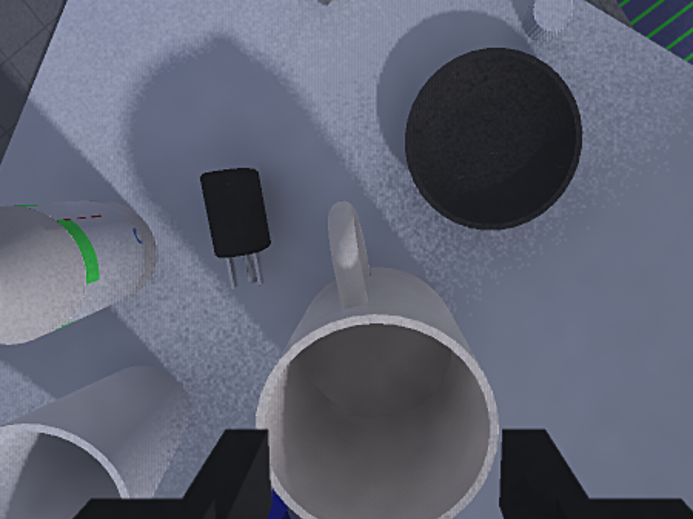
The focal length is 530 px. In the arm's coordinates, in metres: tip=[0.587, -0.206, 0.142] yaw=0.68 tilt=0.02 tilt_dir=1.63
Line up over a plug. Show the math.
Plug: pixel (236, 219)
Where the gripper would land: (381, 308)
Gap right in the image ≈ -0.063 m
Gap up in the image ≈ 0.047 m
Image right, in the arm's axes = (cos(yaw), sin(yaw)) = (cos(0.68), sin(0.68)) = (0.778, 0.629)
Image up, in the arm's axes = (-sin(yaw), cos(yaw)) = (-0.629, 0.778)
Move = gap right × image right + gap up × image up = -0.063 × (0.778, 0.629) + 0.047 × (-0.629, 0.778) = (-0.079, -0.003) m
Goal = tip + move = (0.587, -0.206) + (-0.079, -0.003) = (0.508, -0.209) m
Distance to move = √((-0.079)² + (-0.003)²) = 0.079 m
Already lined up (within 0.02 m)? 0.079 ≥ 0.02, so no
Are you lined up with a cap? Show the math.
Cap: pixel (547, 19)
Where the gripper would land: (381, 308)
Gap right in the image ≈ 0.075 m
Gap up in the image ≈ 0.135 m
Image right, in the arm's axes = (cos(yaw), sin(yaw)) = (cos(0.68), sin(0.68)) = (0.778, 0.629)
Image up, in the arm's axes = (-sin(yaw), cos(yaw)) = (-0.629, 0.778)
Move = gap right × image right + gap up × image up = 0.075 × (0.778, 0.629) + 0.135 × (-0.629, 0.778) = (-0.027, 0.152) m
Goal = tip + move = (0.587, -0.206) + (-0.027, 0.152) = (0.560, -0.054) m
Distance to move = √((-0.027)² + 0.152²) = 0.154 m
Lined up (within 0.02 m)? 0.154 ≥ 0.02, so no
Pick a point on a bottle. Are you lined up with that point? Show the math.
Bottle: pixel (19, 271)
Where the gripper would land: (381, 308)
Gap right in the image ≈ -0.123 m
Gap up in the image ≈ 0.034 m
Image right, in the arm's axes = (cos(yaw), sin(yaw)) = (cos(0.68), sin(0.68)) = (0.778, 0.629)
Image up, in the arm's axes = (-sin(yaw), cos(yaw)) = (-0.629, 0.778)
Move = gap right × image right + gap up × image up = -0.123 × (0.778, 0.629) + 0.034 × (-0.629, 0.778) = (-0.117, -0.051) m
Goal = tip + move = (0.587, -0.206) + (-0.117, -0.051) = (0.470, -0.257) m
Distance to move = √((-0.117)² + (-0.051)²) = 0.128 m
Lined up (within 0.02 m)? 0.128 ≥ 0.02, so no
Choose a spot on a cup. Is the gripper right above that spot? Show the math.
Cup: pixel (54, 473)
Where the gripper would land: (381, 308)
Gap right in the image ≈ -0.151 m
Gap up in the image ≈ -0.068 m
Image right, in the arm's axes = (cos(yaw), sin(yaw)) = (cos(0.68), sin(0.68)) = (0.778, 0.629)
Image up, in the arm's axes = (-sin(yaw), cos(yaw)) = (-0.629, 0.778)
Move = gap right × image right + gap up × image up = -0.151 × (0.778, 0.629) + (-0.068) × (-0.629, 0.778) = (-0.075, -0.148) m
Goal = tip + move = (0.587, -0.206) + (-0.075, -0.148) = (0.512, -0.354) m
Distance to move = √((-0.075)² + (-0.148)²) = 0.166 m
Lined up (within 0.02 m)? 0.166 ≥ 0.02, so no
